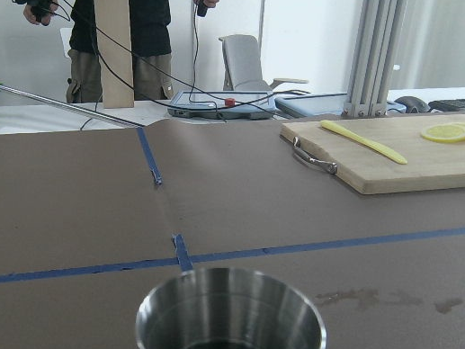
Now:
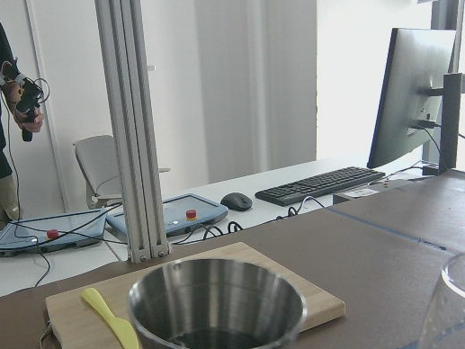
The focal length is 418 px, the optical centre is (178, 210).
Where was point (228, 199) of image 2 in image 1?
[402, 100]
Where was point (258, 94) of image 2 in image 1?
[424, 12]
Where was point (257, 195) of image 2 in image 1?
[431, 104]
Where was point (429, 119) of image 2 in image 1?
out of view
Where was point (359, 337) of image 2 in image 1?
out of view
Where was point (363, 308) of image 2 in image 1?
out of view
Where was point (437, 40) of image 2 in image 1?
out of view
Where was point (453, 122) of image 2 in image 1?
out of view
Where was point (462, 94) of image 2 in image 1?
out of view
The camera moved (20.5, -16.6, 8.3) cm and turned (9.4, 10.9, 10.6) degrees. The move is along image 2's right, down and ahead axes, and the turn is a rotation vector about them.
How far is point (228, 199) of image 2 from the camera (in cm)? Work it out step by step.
Match in image 1: (402, 100)
Lens distortion: small
With the camera's turn undone = (402, 100) rotated by (-9.4, -10.9, -10.6) degrees = (288, 148)
Disparity in x = 288 - 228 = 60 px
Pixels from centre = 288 - 178 = 110 px
Depth = (focal length * move right - pixels from centre * move ahead) / disparity = (418 * 20.5 - 110 * 8.3) / 60 = (8569 - 913) / 60 = 7656 / 60 = 127.6 cm
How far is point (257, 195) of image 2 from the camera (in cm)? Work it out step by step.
Match in image 1: (431, 104)
Lens distortion: small
With the camera's turn undone = (431, 104) rotated by (-9.4, -10.9, -10.6) degrees = (312, 148)
Disparity in x = 312 - 257 = 55 px
Pixels from centre = 312 - 178 = 134 px
Depth = (focal length * move right - pixels from centre * move ahead) / disparity = (418 * 20.5 - 134 * 8.3) / 55 = (8569 - 1112.2) / 55 = 7456.8 / 55 = 135.6 cm
